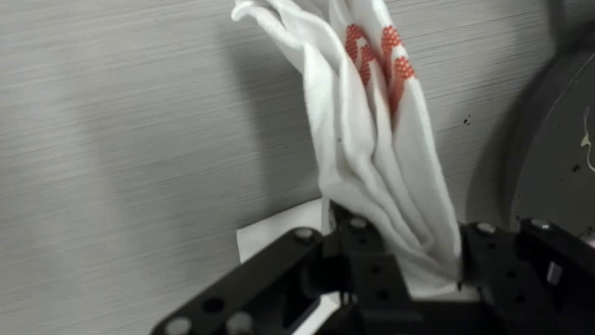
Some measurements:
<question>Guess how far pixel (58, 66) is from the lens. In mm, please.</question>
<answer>Approx. 250 millimeters</answer>
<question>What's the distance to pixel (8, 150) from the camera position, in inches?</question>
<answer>Approx. 10.4 inches</answer>
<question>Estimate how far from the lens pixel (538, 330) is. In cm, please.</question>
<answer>Approx. 7.8 centimeters</answer>
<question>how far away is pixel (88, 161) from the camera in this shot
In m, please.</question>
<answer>Approx. 0.279 meters</answer>
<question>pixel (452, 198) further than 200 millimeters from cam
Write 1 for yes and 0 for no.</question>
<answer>1</answer>
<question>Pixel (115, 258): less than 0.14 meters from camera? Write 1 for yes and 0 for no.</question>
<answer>0</answer>
